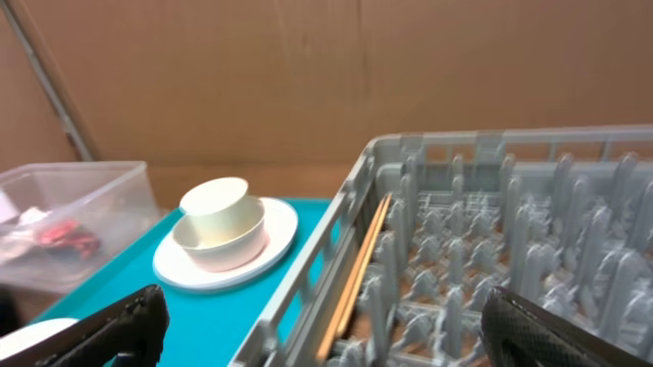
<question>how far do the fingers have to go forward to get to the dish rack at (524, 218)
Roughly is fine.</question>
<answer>Close to 7 inches.</answer>
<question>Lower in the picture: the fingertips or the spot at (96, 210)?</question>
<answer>The fingertips are lower in the picture.</answer>
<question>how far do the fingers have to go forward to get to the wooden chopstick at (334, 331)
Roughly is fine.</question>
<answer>Close to 5 inches.</answer>
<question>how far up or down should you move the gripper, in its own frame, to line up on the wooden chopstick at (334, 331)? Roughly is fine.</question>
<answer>Shift 6 inches down.</answer>
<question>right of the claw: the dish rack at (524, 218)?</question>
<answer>yes</answer>
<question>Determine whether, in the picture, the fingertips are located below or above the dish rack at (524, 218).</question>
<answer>In the picture, the fingertips are below the dish rack at (524, 218).</answer>
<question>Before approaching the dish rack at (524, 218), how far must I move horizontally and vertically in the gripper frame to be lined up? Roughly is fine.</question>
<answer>The gripper should go 7 inches right and 3 inches down.</answer>
